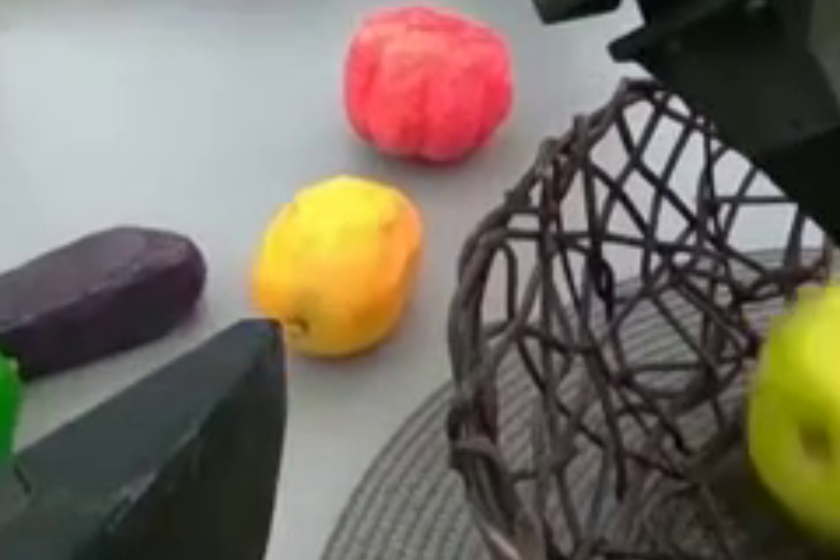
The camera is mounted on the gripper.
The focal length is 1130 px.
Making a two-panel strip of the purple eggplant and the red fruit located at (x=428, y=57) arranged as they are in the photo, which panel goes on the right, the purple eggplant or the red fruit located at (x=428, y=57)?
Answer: the red fruit
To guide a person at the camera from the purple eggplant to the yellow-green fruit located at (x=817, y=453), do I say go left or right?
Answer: right
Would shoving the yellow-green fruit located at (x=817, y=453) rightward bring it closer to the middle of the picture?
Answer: no
